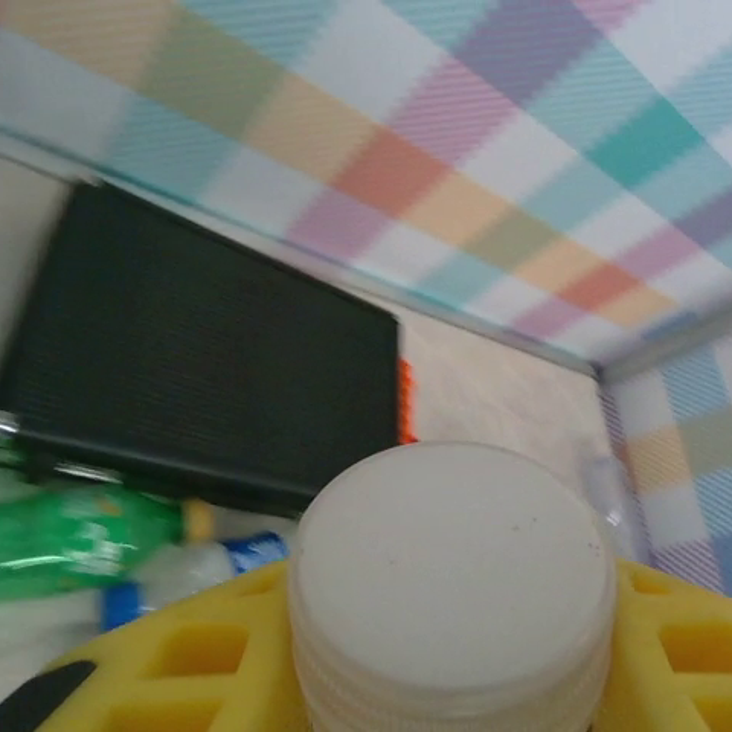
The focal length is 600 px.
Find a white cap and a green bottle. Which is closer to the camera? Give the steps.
White cap: at (452, 580), depth ≈ 6.5 cm
Green bottle: at (77, 537), depth ≈ 33.6 cm
Depths: 6.5 < 33.6
Answer: white cap
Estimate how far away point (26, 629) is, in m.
0.352
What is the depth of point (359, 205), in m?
0.606
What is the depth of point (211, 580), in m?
0.383
